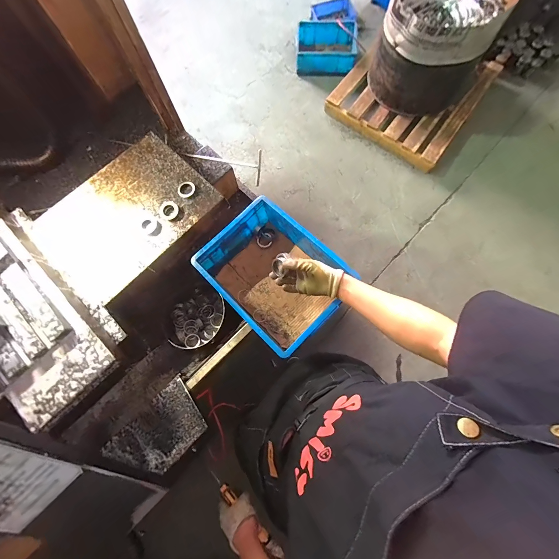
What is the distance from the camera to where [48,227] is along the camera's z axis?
706 millimetres

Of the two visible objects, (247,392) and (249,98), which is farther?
(249,98)

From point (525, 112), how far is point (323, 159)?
1.44 meters

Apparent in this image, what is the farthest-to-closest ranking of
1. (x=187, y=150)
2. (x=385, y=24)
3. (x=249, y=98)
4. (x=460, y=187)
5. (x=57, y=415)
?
(x=249, y=98)
(x=460, y=187)
(x=385, y=24)
(x=187, y=150)
(x=57, y=415)

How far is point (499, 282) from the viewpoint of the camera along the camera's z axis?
1.58m

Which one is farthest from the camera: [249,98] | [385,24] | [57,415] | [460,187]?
[249,98]

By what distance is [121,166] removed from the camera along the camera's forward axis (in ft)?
2.44

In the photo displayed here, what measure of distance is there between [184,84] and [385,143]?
4.685ft

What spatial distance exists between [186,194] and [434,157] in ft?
5.00

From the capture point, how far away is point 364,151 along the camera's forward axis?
1.70 meters

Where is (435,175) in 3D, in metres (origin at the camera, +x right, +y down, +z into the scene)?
(0.957, -0.637, 1.648)

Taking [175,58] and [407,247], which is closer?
[407,247]

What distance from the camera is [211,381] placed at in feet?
4.97

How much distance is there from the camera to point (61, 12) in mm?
569

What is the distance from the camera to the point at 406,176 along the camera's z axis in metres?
1.65

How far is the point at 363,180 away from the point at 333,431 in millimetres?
1569

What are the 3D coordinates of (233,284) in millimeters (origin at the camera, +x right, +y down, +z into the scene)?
(-132, 14, 767)

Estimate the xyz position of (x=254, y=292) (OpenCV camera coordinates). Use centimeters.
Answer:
(-7.1, 3.8, 75.9)

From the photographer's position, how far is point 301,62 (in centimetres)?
173.0

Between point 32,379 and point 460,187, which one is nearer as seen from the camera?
point 32,379

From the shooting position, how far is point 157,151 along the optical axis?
0.75 meters

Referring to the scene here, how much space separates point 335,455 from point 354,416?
5.6cm

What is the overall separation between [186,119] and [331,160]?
3.109 feet
